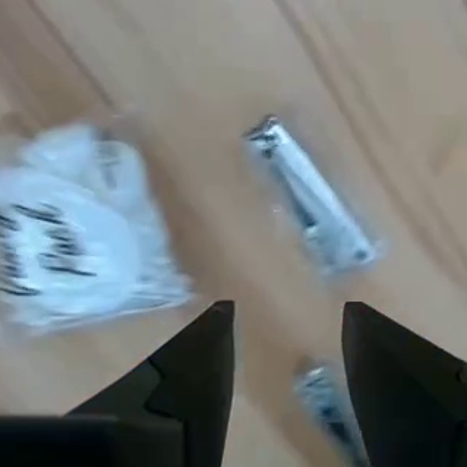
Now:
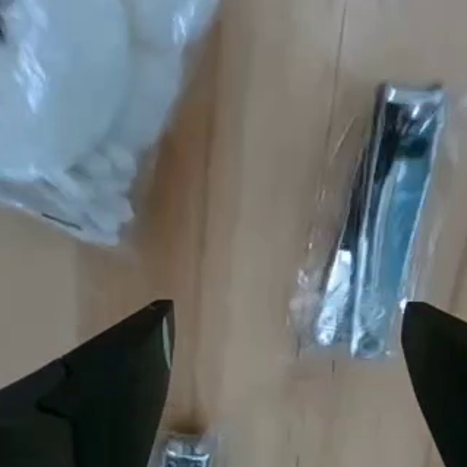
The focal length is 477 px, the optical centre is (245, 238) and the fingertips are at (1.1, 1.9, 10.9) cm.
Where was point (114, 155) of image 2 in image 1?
[155, 261]
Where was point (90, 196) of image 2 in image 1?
[159, 285]
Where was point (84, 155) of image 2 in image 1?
[141, 270]
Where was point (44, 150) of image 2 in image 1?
[125, 280]
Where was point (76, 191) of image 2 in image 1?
[151, 286]
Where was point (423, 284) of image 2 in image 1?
[352, 179]
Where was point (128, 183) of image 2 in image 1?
[172, 266]
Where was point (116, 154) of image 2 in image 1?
[155, 260]
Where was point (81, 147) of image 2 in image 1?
[138, 268]
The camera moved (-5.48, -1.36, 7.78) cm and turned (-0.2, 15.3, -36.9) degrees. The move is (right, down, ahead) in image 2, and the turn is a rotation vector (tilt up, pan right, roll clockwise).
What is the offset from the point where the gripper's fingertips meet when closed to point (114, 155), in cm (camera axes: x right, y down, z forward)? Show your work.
In image 1: (155, 261)
Lens distortion: small
Corrected for the turn = (155, 261) rotated by (0.2, -15.3, 36.9) degrees = (27, 155)
Parallax in x = 27 - 114 = -87 px
Pixels from centre = 27 - 245 = -218 px
Depth = (focal length × move right - pixels from centre × move ahead) / parallax = (477 × (-5.48) - (-218) × 7.78) / (-87) = (-2613.96 - (-1696.04)) / (-87) = -917.92 / (-87) = 10.6 cm
Right of the camera = (x - centre x) × depth / focal length = (114 - 245) × 10.6 / 477 = -2.9 cm
Down from the camera = (y - centre y) × depth / focal length = (155 - 238) × 10.6 / 477 = -1.8 cm
From the fingertips = (right, down, depth) - fingertips = (-2.9, -1.8, 10.6) - (1.1, 1.9, 10.9) = (-4.0, -3.7, -0.3) cm
Would closing now pinch that exact spot? no
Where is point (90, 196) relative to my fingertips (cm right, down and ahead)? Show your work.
In image 1: (159, 285)
Lens distortion: small
Corrected for the turn = (159, 285) rotated by (0.2, -15.3, 36.9) degrees = (14, 179)
Parallax in x = 14 - 90 = -76 px
Pixels from centre = 14 - 245 = -231 px
Depth = (focal length × move right - pixels from centre × move ahead) / parallax = (477 × (-5.48) - (-231) × 7.78) / (-76) = (-2613.96 - (-1797.18)) / (-76) = -816.78 / (-76) = 10.7 cm
Right of the camera = (x - centre x) × depth / focal length = (90 - 245) × 10.7 / 477 = -3.5 cm
Down from the camera = (y - centre y) × depth / focal length = (196 - 238) × 10.7 / 477 = -0.9 cm
From the fingertips = (right, down, depth) - fingertips = (-3.5, -0.9, 10.7) - (1.1, 1.9, 10.9) = (-4.6, -2.8, -0.2) cm
Would closing now pinch that exact spot? no
